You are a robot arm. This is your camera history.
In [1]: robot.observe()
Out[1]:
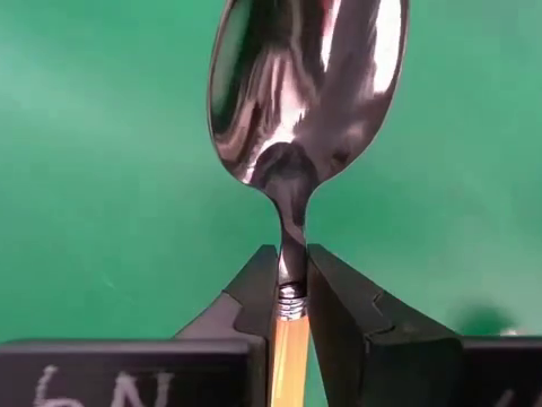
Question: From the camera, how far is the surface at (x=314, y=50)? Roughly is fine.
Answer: 3 inches.

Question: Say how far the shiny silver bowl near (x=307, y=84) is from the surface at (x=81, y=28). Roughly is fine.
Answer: 6 inches.

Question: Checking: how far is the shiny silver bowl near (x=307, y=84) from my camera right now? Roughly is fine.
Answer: 3 inches.

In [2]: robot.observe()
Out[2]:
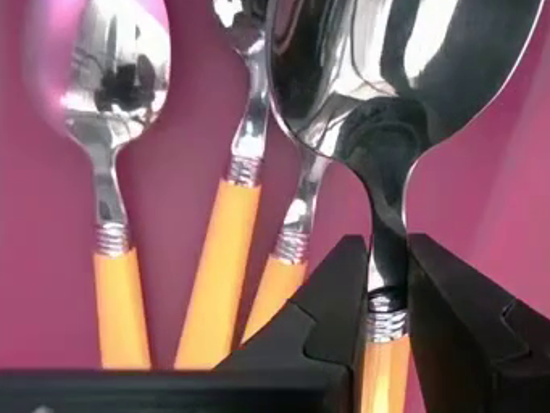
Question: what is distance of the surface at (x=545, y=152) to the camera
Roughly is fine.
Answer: 6 inches.

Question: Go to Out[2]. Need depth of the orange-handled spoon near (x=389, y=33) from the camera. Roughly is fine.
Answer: 4 inches.

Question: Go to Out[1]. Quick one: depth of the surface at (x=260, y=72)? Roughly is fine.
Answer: 3 inches.

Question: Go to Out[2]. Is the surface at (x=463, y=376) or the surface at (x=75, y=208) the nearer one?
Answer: The surface at (x=463, y=376).

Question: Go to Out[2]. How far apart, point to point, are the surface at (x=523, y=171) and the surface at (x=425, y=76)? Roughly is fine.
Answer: 4 inches.

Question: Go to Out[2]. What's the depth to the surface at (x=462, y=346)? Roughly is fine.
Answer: 3 inches.

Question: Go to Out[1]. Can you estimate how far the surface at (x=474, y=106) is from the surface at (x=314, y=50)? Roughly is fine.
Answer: 4 inches.

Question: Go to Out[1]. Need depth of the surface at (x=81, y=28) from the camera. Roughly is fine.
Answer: 7 inches.

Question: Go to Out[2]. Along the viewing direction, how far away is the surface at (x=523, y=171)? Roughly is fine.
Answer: 7 inches.

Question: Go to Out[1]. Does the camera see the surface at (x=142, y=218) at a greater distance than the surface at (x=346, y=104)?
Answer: Yes.

